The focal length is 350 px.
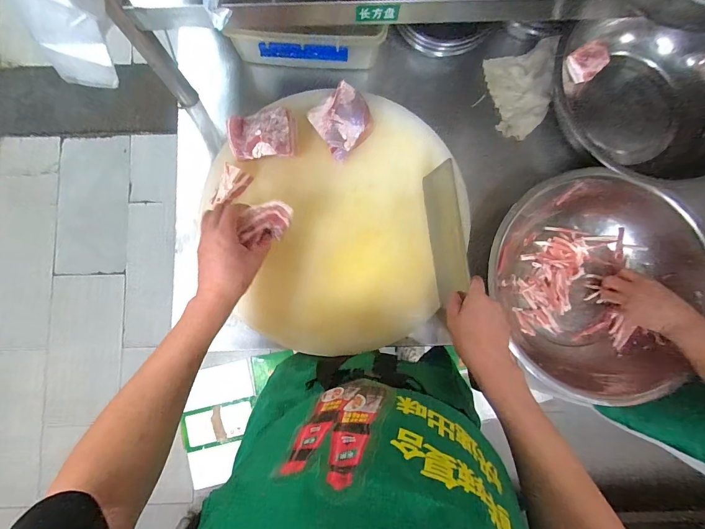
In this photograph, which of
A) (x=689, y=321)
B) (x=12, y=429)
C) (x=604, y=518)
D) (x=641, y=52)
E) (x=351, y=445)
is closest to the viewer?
(x=351, y=445)

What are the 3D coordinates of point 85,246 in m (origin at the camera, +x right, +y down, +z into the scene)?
(-1.122, -0.077, 1.491)

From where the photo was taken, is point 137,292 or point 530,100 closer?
point 530,100

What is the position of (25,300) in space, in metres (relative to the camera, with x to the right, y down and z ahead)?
(-1.345, 0.147, 1.458)

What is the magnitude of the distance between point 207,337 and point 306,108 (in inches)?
16.20

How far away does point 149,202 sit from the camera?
59.99 inches

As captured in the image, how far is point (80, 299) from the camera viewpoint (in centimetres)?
149.4

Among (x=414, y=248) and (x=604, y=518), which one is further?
(x=414, y=248)

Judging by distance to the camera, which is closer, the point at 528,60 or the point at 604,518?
the point at 604,518

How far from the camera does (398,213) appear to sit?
1.994ft

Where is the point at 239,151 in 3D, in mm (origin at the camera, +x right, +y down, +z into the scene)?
(-191, -191, 599)

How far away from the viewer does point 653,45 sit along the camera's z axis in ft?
2.17

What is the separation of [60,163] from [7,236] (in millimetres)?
360

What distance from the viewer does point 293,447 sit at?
30.9 cm

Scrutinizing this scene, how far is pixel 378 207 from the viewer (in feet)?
2.00

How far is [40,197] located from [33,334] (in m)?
0.56

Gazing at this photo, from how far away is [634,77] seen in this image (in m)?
0.75

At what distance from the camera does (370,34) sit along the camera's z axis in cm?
62.0

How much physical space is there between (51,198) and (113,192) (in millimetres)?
237

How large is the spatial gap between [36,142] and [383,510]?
1998 millimetres

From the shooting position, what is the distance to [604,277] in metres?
0.67

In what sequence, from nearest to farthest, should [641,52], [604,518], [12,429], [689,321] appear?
[604,518] < [689,321] < [641,52] < [12,429]

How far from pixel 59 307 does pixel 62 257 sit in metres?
0.21
